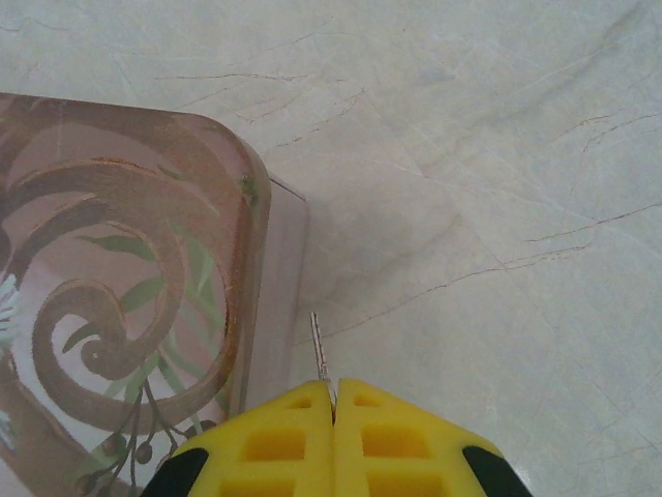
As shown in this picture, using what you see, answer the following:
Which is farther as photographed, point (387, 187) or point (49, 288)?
point (387, 187)

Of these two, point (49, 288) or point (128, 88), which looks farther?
point (128, 88)

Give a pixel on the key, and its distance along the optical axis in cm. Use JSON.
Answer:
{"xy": [320, 347], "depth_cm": 15.9}

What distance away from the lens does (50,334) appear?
8.2 centimetres

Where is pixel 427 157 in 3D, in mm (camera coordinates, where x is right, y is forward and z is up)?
(38, 153, 35)

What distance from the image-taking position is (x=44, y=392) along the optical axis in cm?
8.2

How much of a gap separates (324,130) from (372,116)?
19 mm

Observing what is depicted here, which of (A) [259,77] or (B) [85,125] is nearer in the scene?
(B) [85,125]

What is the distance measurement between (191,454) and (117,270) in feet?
0.130

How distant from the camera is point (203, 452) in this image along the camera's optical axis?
6.3 centimetres

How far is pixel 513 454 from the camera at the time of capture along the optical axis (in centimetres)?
15.2

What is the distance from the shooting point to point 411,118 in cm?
15.3

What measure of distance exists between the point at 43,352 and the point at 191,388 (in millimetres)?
32

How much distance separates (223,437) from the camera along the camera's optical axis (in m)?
0.068

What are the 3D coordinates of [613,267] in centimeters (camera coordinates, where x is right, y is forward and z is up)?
(10.5, 14.7, -0.6)

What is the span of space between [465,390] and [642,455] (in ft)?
0.218

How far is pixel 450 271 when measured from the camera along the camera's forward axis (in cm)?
15.3

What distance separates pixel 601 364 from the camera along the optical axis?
148mm
